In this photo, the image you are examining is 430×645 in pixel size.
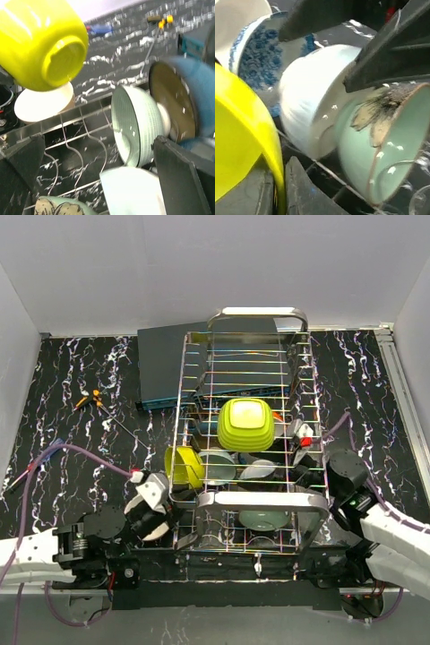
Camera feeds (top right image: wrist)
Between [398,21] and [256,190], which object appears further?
[398,21]

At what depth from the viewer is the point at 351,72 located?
0.20 m

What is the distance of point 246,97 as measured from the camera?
4.75 inches

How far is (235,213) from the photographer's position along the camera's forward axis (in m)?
0.08

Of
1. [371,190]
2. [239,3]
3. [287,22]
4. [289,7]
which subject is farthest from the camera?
[289,7]

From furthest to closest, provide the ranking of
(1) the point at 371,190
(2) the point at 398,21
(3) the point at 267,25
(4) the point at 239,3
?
(4) the point at 239,3
(3) the point at 267,25
(1) the point at 371,190
(2) the point at 398,21

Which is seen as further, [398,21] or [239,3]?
[239,3]

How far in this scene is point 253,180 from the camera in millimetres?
105

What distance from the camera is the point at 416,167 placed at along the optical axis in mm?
398

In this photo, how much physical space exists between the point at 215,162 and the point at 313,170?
205 millimetres

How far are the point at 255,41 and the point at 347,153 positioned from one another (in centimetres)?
15.7

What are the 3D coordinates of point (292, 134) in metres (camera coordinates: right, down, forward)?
(-0.029, 0.026, 0.297)

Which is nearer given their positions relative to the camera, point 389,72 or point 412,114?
point 389,72

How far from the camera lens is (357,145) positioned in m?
0.28

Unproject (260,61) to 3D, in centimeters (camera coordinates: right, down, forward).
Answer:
(-7.3, -5.4, 37.2)

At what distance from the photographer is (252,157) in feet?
0.53

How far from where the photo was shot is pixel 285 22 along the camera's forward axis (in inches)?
10.10

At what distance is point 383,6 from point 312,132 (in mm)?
119

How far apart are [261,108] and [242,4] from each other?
0.28 metres

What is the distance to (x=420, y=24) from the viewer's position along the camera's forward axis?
0.20 meters

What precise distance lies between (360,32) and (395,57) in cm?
37.6

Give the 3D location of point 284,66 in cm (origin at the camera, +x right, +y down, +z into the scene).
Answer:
(-4.7, -5.0, 39.6)

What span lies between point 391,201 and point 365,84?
0.651 feet
